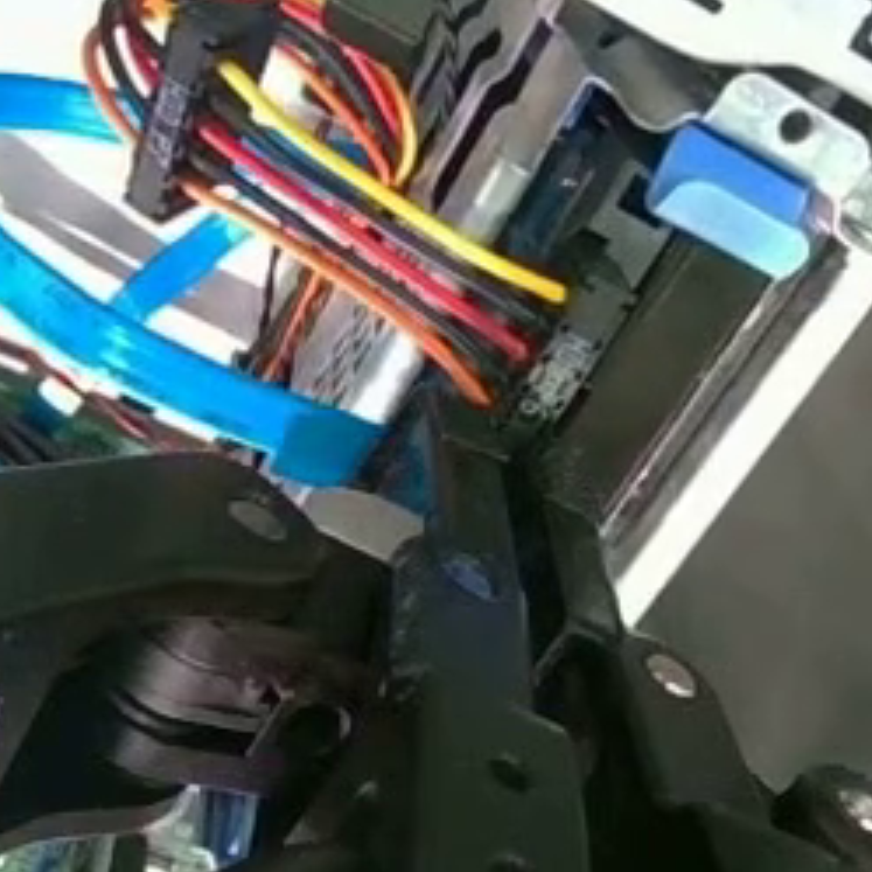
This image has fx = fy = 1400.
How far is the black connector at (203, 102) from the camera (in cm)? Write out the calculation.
Physical size: about 2.4 cm
Edges: (172, 215), (232, 2)
Size in pixels = sqrt((232 - 172)^2 + (215 - 2)^2) = 221 px
Distance from the camera = focal length * physical size / size in pixels = 1400 * 2.4 / 221 = 15.2 cm
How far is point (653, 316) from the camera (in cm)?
15.5
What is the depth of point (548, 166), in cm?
15.3
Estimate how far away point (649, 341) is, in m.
0.16
